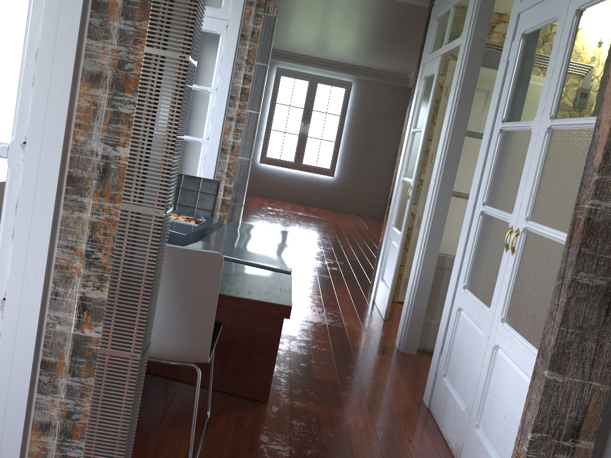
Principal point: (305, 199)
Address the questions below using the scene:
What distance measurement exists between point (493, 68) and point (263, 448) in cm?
281

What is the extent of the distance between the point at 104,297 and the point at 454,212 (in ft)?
9.30

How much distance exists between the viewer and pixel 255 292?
2.27 m

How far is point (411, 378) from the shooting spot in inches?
131

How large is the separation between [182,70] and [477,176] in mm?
1947

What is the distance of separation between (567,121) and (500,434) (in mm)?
1273

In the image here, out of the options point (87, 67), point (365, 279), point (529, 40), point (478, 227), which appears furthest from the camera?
point (365, 279)

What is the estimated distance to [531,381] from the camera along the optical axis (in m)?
1.44

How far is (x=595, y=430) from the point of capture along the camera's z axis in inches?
55.0

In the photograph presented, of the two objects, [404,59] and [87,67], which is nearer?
[87,67]

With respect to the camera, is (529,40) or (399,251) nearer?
(529,40)

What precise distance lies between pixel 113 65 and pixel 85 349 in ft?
2.48

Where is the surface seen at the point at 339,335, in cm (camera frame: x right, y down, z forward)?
(25, 99, 384)

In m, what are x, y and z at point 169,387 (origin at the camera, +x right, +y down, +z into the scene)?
(-0.68, 0.94, 2.65)

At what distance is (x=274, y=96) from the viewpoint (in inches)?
424

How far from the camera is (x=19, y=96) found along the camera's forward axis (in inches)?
54.0

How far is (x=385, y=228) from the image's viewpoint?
16.6 feet

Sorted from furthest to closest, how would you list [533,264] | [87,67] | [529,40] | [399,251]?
[399,251], [529,40], [533,264], [87,67]

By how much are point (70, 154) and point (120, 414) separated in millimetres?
709

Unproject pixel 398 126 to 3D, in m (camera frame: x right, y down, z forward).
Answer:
(1.94, -1.52, 11.04)

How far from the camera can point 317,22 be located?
752cm

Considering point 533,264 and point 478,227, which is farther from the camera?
point 478,227

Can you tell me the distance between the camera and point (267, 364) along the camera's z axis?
105 inches
